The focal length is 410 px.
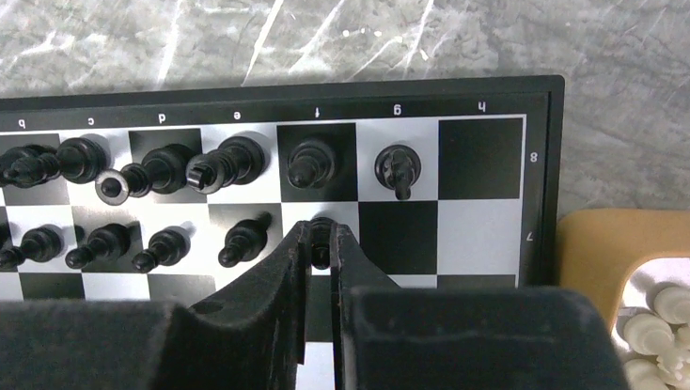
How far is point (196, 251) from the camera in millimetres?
176

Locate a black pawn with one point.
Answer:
(319, 252)

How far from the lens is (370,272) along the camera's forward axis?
3.75 inches

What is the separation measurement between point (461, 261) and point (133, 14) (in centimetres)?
17.5

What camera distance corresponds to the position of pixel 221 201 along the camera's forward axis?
0.170 metres

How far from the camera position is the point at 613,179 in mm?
172

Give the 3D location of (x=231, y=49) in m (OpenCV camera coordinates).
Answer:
(-0.049, -0.063, 0.172)

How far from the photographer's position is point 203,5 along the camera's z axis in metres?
0.169

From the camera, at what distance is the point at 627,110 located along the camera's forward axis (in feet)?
0.543

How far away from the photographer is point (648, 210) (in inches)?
6.64

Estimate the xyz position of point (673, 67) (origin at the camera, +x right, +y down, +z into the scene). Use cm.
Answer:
(13.1, -5.1, 16.1)

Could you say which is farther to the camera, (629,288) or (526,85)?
(629,288)

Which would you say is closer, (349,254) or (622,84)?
(349,254)

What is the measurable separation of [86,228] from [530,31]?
0.677 ft

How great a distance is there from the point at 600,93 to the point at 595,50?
17 mm

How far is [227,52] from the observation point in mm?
173

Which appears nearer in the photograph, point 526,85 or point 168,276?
point 526,85

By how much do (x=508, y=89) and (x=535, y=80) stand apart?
11mm
